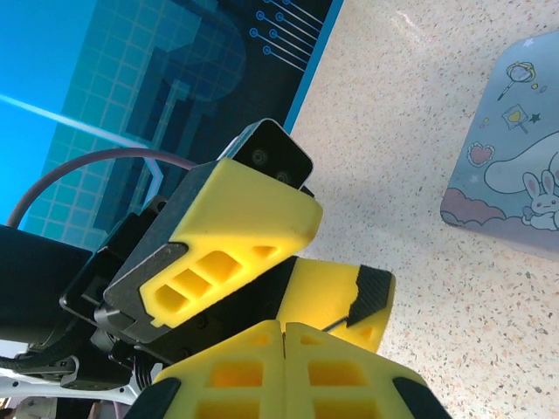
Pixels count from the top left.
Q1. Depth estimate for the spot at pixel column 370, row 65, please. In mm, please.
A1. 514 mm

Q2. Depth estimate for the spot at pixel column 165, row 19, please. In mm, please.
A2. 645 mm

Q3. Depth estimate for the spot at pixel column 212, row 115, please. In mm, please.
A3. 720 mm

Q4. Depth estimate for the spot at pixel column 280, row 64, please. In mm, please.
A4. 745 mm

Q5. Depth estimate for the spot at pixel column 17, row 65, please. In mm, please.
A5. 580 mm

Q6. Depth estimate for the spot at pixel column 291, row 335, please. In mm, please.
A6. 81 mm

